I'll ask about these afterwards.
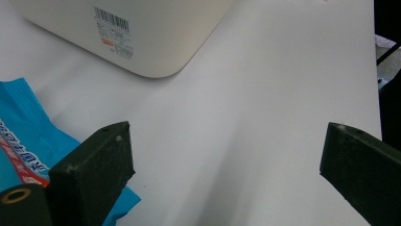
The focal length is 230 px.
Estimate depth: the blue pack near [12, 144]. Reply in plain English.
I'd say 110 millimetres.
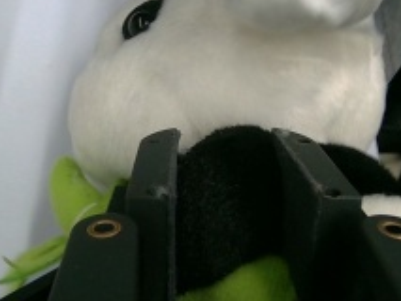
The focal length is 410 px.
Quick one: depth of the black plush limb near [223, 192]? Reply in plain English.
94 millimetres from the camera.
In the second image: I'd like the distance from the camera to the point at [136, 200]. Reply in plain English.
Around 74 millimetres.
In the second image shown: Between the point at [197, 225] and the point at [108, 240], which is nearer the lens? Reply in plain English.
Closer: the point at [108, 240]
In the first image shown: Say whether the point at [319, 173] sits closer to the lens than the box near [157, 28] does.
no
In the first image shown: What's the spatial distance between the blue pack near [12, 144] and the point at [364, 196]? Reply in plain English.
approx 150 millimetres
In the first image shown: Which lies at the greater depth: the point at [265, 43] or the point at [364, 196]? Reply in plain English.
Farther: the point at [265, 43]
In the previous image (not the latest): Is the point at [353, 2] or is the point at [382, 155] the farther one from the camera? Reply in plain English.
It's the point at [353, 2].
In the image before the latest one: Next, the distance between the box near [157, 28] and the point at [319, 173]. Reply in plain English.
I'd say 166 millimetres.
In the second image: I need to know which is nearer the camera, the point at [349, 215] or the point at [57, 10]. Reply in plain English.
The point at [349, 215], it seems.
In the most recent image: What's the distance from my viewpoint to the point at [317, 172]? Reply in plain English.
Approximately 82 millimetres.
